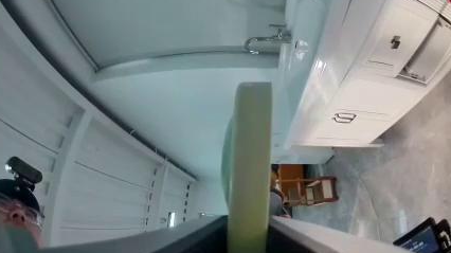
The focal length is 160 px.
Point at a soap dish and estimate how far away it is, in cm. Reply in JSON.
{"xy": [248, 176], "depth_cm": 9.4}
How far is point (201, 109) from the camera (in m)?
1.563
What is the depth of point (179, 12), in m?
0.845
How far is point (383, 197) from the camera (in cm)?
92.2
